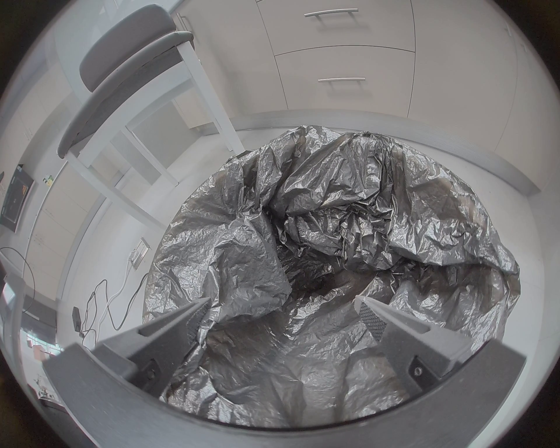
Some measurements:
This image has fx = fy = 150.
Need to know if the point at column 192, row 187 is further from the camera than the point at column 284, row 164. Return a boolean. true
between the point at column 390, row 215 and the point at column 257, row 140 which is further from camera the point at column 257, row 140
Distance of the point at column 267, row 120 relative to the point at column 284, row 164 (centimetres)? 74.3 cm
